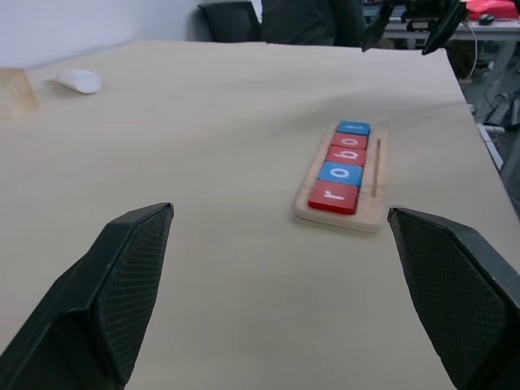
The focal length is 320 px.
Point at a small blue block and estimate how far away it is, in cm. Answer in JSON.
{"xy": [353, 127], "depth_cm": 33.2}
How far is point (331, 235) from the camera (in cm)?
21.0
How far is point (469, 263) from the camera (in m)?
0.065
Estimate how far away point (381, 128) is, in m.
0.337
